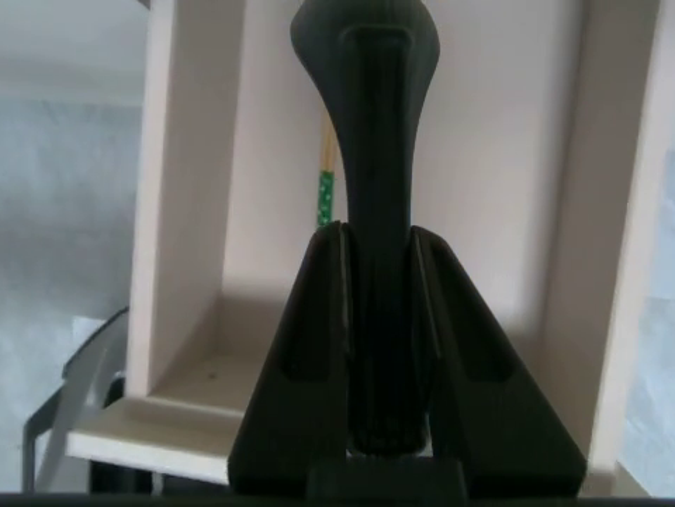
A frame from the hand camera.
Question: does point (27, 114) exceed 1500 millimeters in distance from the camera
Format: JSON
Answer: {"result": false}

Question: does point (27, 330) exceed 630 millimeters in distance from the camera
Format: JSON
Answer: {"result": true}

Question: does point (435, 140) exceed 700 millimeters in distance from the camera
Format: JSON
Answer: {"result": false}

Question: does point (141, 300) exceed 800 millimeters in distance from the camera
Format: JSON
Answer: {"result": false}

Question: does point (452, 38) exceed 800 millimeters in distance from the camera
Format: JSON
Answer: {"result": false}

Question: does point (599, 352) exceed 550 millimeters in distance from the camera
Format: JSON
Answer: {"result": false}

